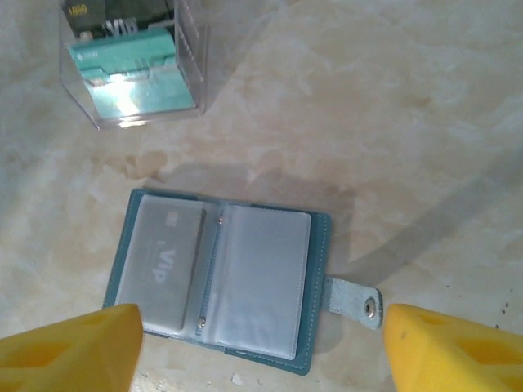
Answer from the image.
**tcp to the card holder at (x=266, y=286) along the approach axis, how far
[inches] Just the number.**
3.9

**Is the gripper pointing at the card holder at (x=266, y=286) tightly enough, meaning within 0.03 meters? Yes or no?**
no

